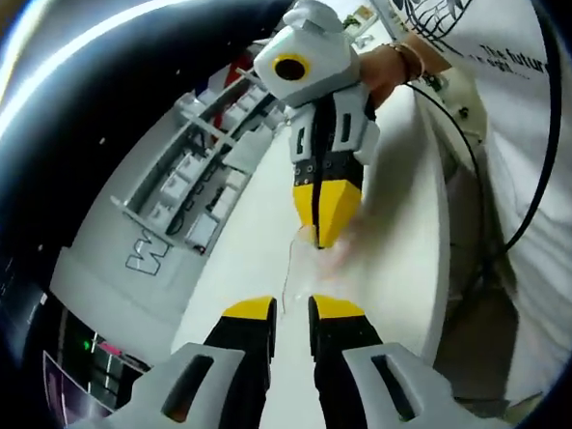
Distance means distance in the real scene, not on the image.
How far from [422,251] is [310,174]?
0.103 metres

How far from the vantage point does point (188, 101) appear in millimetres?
2518

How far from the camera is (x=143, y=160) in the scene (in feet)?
8.485

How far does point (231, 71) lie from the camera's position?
3733 mm

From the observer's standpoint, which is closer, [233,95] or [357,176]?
[357,176]

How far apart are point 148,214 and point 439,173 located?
3.041m

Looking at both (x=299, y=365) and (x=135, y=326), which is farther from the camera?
(x=135, y=326)

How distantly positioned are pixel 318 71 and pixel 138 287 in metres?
3.039

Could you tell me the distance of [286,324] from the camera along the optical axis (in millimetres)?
191

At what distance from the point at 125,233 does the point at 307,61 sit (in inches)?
123.89

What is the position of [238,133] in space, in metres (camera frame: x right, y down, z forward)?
(-0.781, -1.312, 3.105)

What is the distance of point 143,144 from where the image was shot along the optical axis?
8.631ft

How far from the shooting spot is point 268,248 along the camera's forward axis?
359mm

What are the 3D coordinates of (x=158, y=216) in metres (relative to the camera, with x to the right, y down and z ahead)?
(-1.534, 0.041, 2.121)

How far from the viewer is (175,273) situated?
244.7cm

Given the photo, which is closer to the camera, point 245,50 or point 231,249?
point 231,249

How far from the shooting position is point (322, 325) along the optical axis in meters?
0.079
